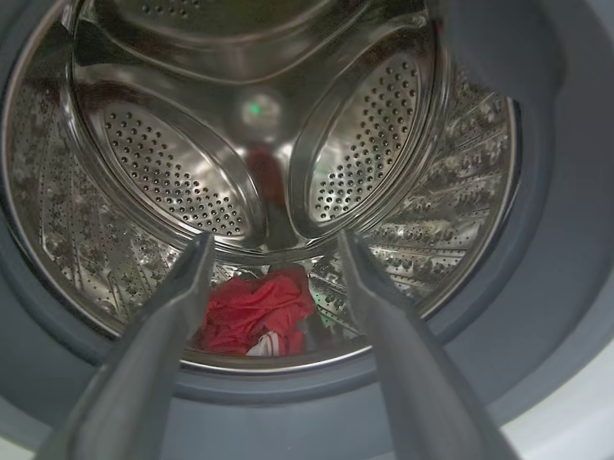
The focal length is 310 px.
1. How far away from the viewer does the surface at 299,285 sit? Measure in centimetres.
42.6
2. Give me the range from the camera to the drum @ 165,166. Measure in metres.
0.483
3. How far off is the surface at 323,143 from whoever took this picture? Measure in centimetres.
50.1
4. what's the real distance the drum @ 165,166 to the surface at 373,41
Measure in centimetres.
35.8
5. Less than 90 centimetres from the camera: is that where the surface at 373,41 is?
Yes
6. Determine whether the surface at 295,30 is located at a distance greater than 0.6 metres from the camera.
No
